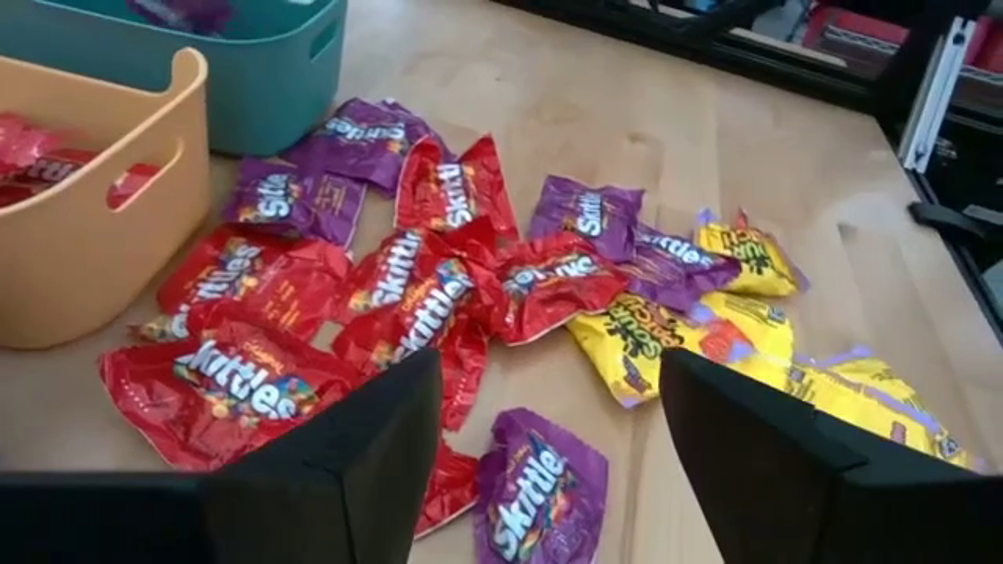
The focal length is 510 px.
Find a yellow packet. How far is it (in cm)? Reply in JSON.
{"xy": [771, 276], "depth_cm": 30.4}
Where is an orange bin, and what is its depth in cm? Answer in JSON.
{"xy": [85, 251], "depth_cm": 18.0}
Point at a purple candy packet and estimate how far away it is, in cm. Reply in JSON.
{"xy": [541, 470], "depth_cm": 19.4}
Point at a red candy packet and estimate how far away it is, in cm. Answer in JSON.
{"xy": [213, 390], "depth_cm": 19.3}
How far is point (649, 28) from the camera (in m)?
0.56
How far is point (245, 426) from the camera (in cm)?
18.9
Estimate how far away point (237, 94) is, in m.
0.27
